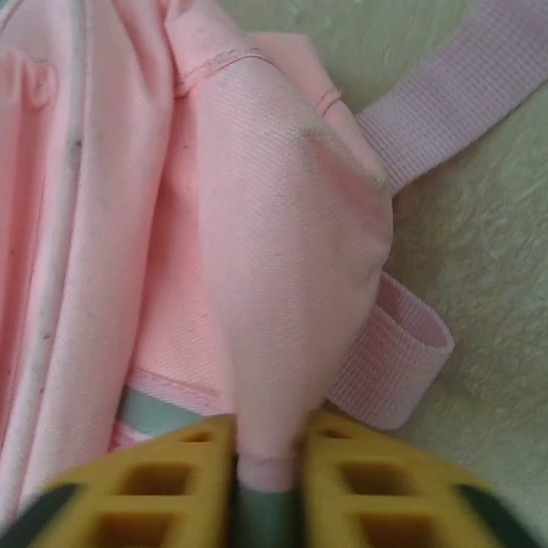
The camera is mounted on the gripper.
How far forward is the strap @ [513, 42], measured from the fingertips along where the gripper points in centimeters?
4.8 cm

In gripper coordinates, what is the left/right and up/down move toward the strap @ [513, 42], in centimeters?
right by 5.6 cm, then up by 7.3 cm

